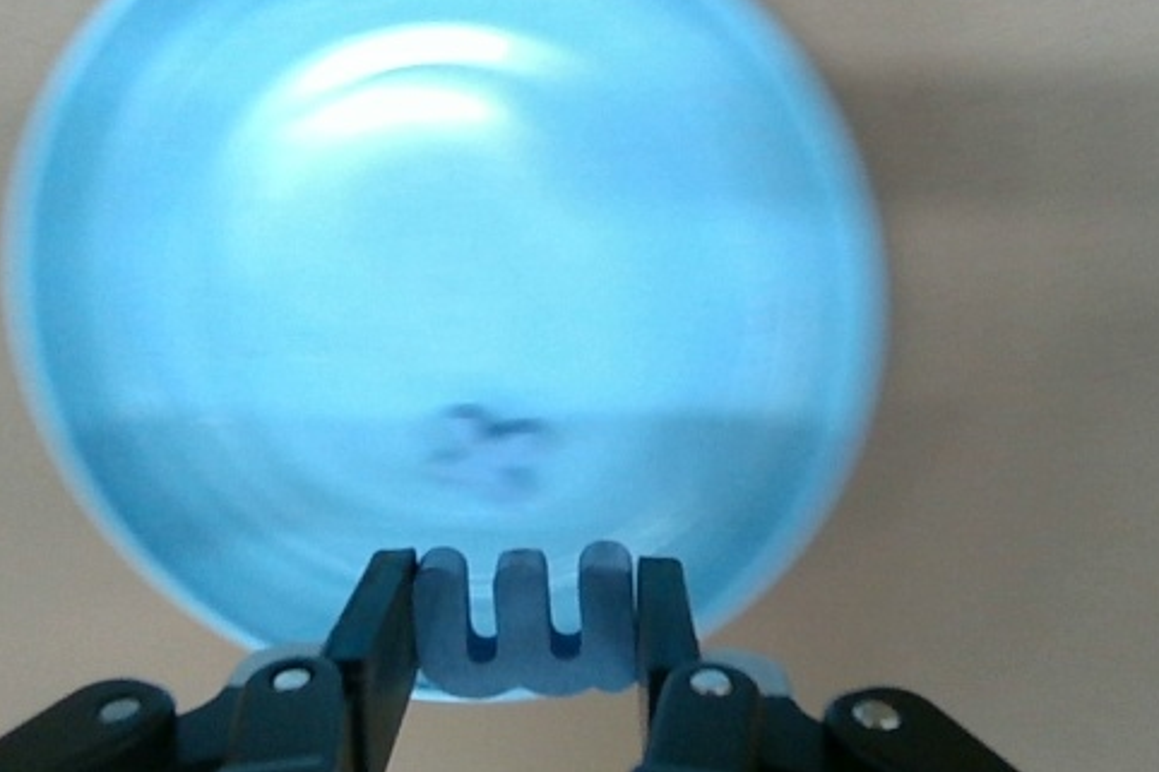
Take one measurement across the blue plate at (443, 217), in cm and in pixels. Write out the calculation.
Real size ≈ 20.9 cm
Edge pixels: (7, 267), (877, 239)
Apparent size = √((877 − 7)² + (267 − 239)²) = 870 px
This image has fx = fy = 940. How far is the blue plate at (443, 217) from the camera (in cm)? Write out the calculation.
Depth = focal length × real size ÷ apparent size = 940 × 20.9 ÷ 870 = 22.6 cm
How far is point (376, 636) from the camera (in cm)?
13.2
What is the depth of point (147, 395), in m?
0.243
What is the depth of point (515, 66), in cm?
22.1
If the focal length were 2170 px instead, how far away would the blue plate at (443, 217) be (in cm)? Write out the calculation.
Depth = focal length × real size ÷ apparent size = 2170 × 20.9 ÷ 870 = 52.1 cm
